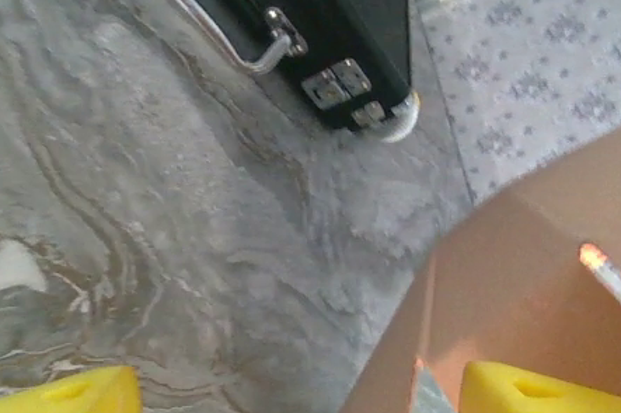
1. how far the spot at pixel (x=191, y=7) from gripper fingers
Round it.
It's 25 centimeters.
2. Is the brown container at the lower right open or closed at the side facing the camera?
It is open, so its inside can be seen.
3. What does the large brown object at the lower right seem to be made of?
Cardboard
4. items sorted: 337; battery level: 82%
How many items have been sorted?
337 items
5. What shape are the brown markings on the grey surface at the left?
They are wavy, curving streaks like the veins in marble.
